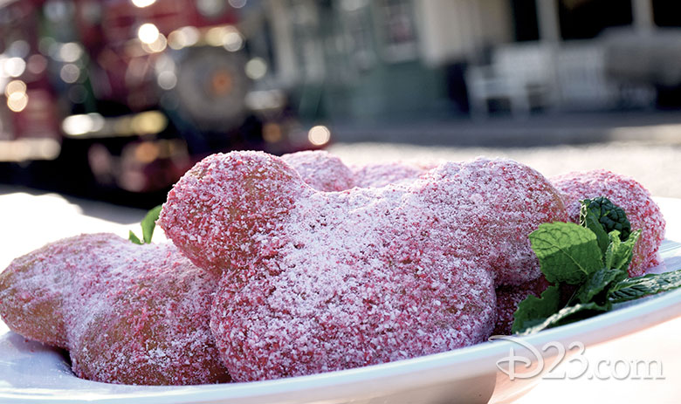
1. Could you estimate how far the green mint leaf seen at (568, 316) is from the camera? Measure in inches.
10.9 inches.
